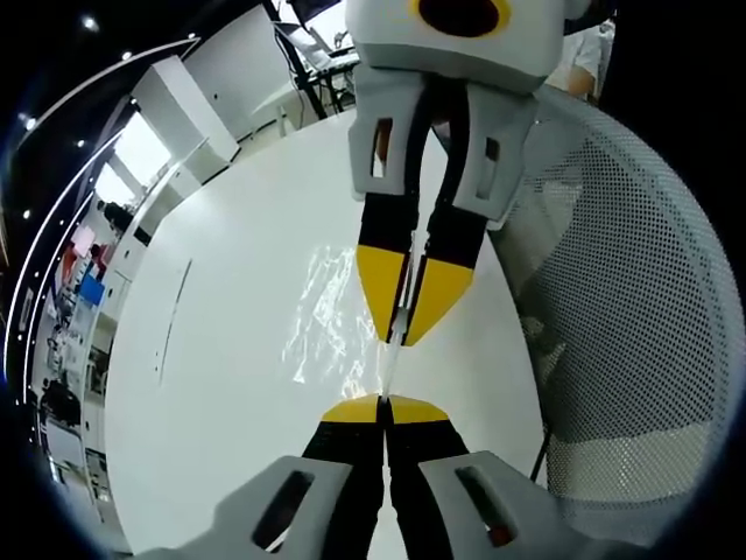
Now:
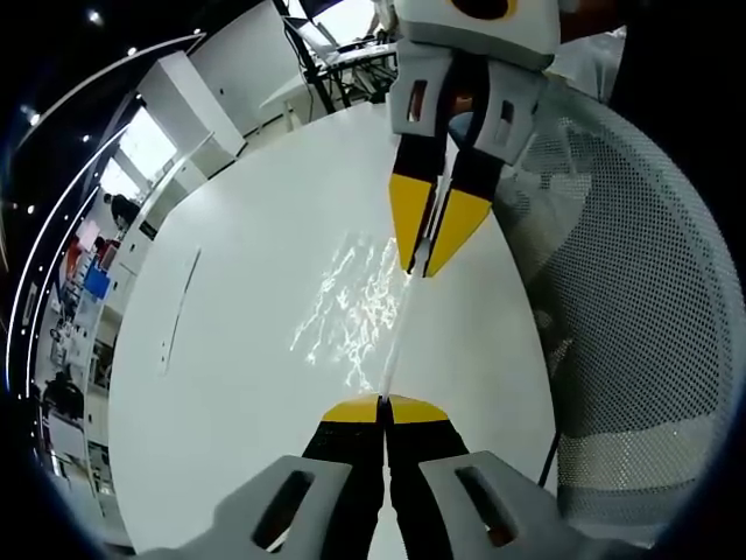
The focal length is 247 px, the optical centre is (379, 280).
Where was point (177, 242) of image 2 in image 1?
[170, 249]
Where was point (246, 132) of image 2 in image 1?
[240, 137]
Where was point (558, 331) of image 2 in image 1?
[550, 337]
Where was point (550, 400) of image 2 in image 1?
[540, 407]
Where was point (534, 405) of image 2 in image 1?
[523, 412]
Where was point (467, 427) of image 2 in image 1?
hidden
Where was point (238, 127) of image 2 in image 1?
[232, 132]
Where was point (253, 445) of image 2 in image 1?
[246, 451]
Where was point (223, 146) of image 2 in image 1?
[217, 151]
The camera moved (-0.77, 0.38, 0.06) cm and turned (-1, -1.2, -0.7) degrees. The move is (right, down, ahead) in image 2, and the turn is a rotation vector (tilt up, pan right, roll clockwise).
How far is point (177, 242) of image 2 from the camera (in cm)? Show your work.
Match in image 1: (170, 249)
Lens distortion: too large to triangulate
Depth: about 58.9 cm
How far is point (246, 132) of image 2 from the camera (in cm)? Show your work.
Match in image 1: (240, 137)
Lens distortion: too large to triangulate
Depth: about 364.6 cm
